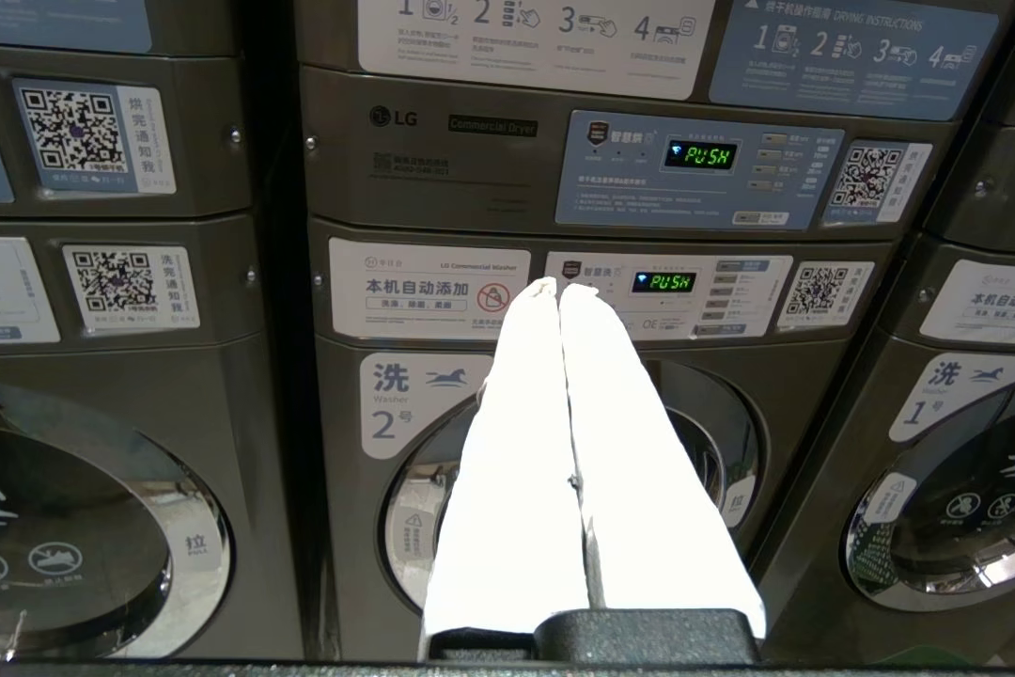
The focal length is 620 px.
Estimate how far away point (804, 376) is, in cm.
78.7
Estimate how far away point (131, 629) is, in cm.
81.4
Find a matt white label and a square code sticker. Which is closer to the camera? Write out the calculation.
Matt white label: pixel (607, 45), depth ≈ 50.3 cm
Square code sticker: pixel (131, 280), depth ≈ 56.2 cm
Comparison: 50.3 < 56.2
Closer: matt white label
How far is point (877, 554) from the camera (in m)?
1.00
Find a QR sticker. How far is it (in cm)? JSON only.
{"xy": [870, 165], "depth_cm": 62.1}
